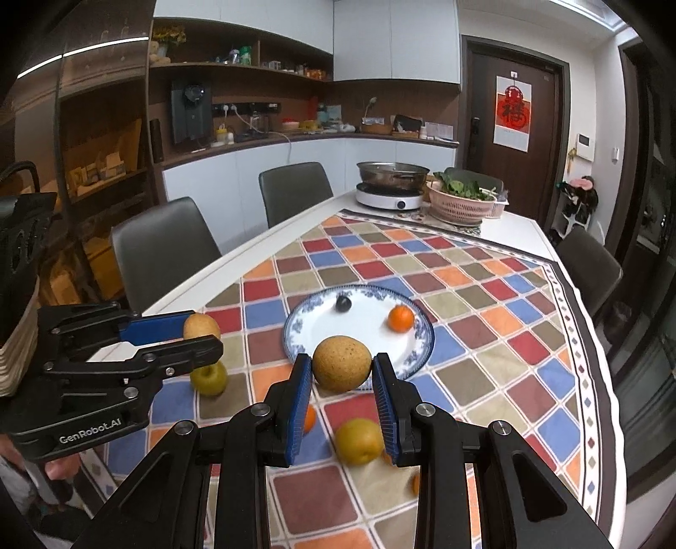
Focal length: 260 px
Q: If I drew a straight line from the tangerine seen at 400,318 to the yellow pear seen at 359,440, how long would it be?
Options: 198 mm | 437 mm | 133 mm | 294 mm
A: 198 mm
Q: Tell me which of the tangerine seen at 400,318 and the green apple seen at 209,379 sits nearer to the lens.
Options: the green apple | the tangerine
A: the green apple
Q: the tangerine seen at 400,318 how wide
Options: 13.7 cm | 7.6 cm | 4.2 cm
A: 4.2 cm
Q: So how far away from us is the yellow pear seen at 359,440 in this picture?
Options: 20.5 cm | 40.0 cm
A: 20.5 cm
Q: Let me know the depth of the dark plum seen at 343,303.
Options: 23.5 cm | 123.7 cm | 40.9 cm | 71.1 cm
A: 40.9 cm
